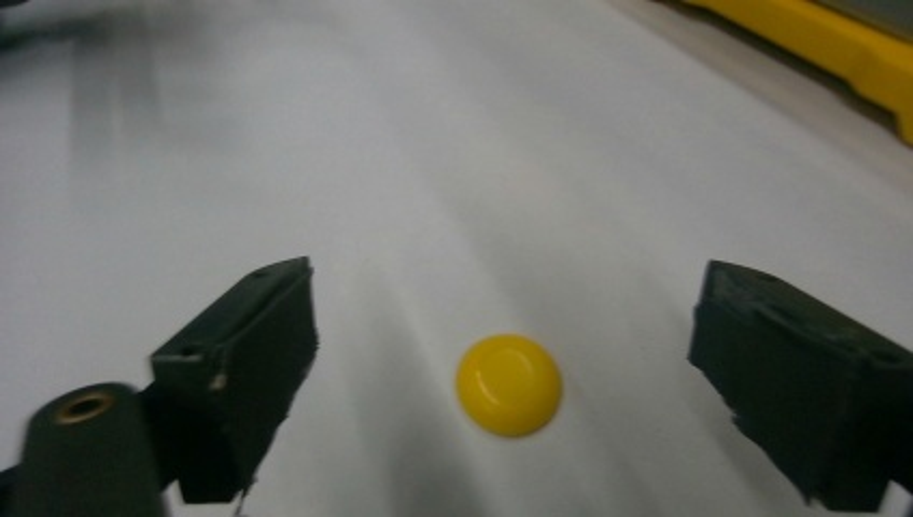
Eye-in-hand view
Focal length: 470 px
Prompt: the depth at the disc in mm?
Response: Roughly 126 mm

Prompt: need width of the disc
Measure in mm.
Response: Roughly 29 mm

